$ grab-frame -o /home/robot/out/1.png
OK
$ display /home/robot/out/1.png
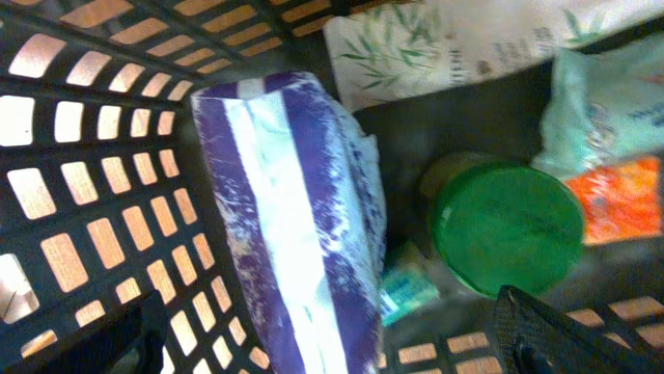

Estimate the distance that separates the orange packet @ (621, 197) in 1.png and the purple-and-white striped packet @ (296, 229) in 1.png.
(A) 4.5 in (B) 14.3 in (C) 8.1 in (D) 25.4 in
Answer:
C
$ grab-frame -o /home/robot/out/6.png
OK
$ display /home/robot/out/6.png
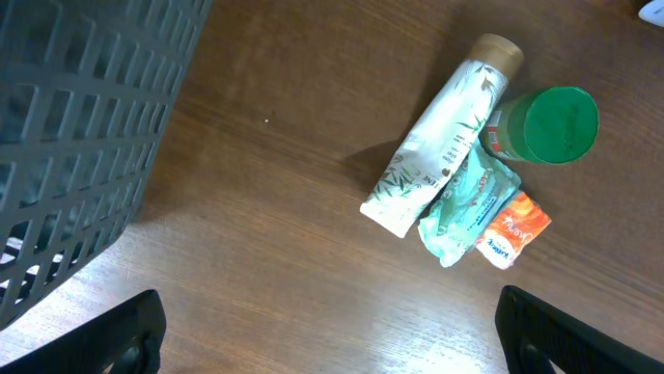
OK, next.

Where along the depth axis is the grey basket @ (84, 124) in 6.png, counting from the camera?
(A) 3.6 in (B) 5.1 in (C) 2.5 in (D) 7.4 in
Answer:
D
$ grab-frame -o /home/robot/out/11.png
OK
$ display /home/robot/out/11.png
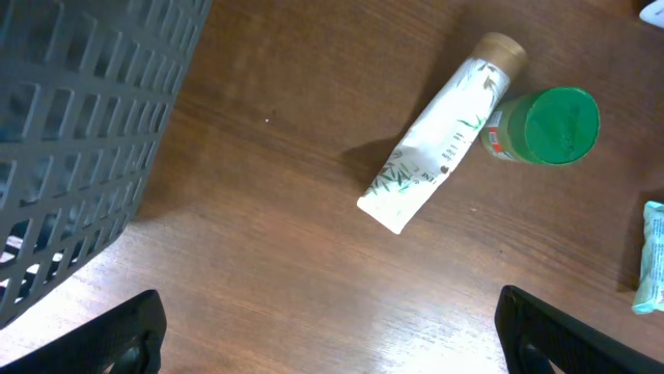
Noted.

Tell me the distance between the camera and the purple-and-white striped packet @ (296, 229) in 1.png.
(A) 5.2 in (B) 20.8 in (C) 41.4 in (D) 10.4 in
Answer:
A
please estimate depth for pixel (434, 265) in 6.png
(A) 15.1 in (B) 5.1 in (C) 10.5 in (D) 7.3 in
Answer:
A
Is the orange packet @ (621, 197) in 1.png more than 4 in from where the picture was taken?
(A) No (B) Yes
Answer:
B
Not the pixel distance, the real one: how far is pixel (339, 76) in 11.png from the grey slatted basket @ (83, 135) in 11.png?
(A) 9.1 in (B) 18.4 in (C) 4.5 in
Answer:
A
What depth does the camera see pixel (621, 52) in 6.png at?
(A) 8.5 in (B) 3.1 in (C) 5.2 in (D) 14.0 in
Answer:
D
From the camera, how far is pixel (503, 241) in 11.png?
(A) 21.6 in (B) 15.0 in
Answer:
B
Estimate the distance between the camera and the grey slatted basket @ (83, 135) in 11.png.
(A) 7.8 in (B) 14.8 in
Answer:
A
